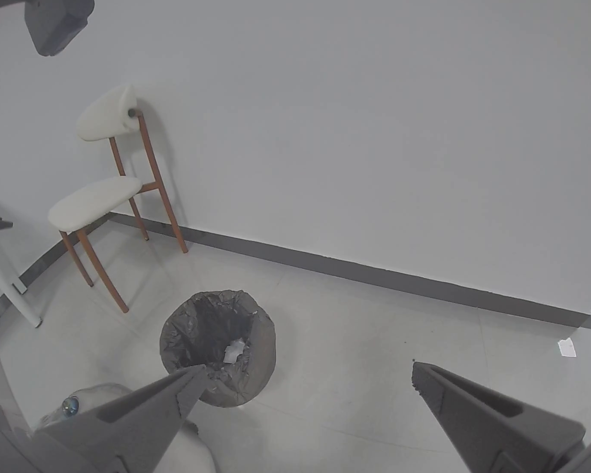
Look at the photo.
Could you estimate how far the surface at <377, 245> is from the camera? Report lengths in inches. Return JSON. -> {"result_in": 27.9}
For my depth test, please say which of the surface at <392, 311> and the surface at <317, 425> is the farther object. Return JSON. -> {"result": "surface at <392, 311>"}
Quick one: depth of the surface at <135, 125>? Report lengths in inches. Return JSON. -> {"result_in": 26.4}
